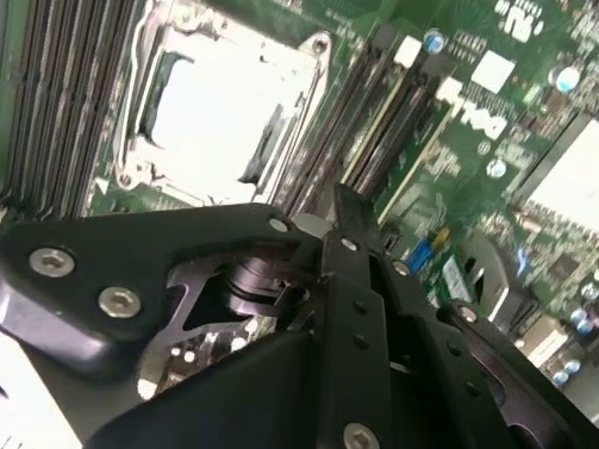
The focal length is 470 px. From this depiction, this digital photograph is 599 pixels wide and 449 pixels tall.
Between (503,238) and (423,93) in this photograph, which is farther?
(503,238)

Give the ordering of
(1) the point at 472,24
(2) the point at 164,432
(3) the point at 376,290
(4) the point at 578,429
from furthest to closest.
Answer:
(1) the point at 472,24
(3) the point at 376,290
(4) the point at 578,429
(2) the point at 164,432

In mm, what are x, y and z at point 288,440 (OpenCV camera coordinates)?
(-2, 31, 67)

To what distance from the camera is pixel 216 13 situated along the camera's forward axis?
0.18 metres

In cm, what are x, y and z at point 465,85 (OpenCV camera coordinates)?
(6.7, -5.7, 19.1)

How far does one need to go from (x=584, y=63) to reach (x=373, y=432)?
0.18m

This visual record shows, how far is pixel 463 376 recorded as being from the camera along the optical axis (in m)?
0.09

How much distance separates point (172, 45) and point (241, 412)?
0.525ft

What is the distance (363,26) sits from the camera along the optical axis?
0.18m

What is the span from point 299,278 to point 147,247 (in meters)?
0.04

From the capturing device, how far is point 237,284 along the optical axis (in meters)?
0.11

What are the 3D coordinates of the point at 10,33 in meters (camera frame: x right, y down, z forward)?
(-0.118, -0.078, 0.196)

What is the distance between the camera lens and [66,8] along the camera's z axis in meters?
0.19

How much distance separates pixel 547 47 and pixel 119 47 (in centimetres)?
17.0

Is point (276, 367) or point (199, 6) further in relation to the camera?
point (199, 6)

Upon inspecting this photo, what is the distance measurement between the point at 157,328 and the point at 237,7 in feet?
0.49

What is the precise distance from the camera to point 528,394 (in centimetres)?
9.9

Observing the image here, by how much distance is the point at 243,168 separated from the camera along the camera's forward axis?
211mm

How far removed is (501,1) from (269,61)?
0.09m

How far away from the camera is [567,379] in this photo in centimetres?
25.9

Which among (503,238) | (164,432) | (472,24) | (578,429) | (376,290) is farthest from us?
(503,238)

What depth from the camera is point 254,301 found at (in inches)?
4.40

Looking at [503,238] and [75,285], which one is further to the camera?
[503,238]
